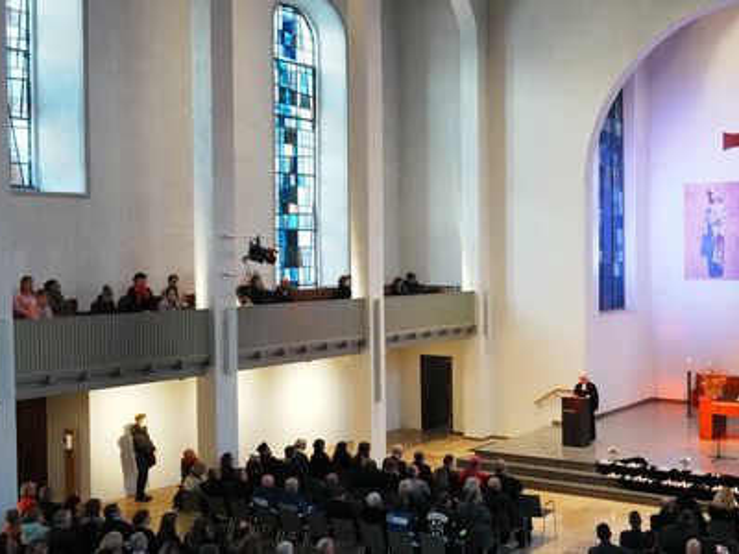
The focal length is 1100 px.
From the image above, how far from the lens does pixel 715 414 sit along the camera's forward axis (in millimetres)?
17963

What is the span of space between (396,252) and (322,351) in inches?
209

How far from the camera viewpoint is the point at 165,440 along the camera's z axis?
18.2 metres

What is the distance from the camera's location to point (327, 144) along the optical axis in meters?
21.2

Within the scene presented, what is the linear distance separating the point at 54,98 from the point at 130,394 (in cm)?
459

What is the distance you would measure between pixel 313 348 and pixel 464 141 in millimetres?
5838

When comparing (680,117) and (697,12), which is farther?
(680,117)

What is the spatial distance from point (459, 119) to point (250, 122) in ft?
15.2

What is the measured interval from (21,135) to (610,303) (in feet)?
38.2

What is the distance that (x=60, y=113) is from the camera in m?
16.8

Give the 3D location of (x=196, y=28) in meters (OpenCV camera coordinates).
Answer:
(-2.48, -3.60, 16.36)

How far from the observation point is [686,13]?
19.1 m

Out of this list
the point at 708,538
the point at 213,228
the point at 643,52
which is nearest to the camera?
the point at 708,538

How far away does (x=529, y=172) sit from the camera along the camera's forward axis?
2106cm

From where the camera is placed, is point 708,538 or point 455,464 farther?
point 455,464

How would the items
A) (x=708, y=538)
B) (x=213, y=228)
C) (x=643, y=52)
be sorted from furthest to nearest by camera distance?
1. (x=643, y=52)
2. (x=213, y=228)
3. (x=708, y=538)

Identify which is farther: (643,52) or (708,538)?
(643,52)

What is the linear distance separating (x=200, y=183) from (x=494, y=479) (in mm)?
6339

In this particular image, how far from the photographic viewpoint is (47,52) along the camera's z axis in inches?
657

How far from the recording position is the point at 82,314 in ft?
48.9

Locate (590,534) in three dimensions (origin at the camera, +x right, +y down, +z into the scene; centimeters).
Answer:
(291, 340, 1434)

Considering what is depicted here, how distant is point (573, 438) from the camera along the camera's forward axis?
18.4 meters

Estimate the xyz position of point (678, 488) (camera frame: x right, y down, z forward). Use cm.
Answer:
(437, 300, 1527)
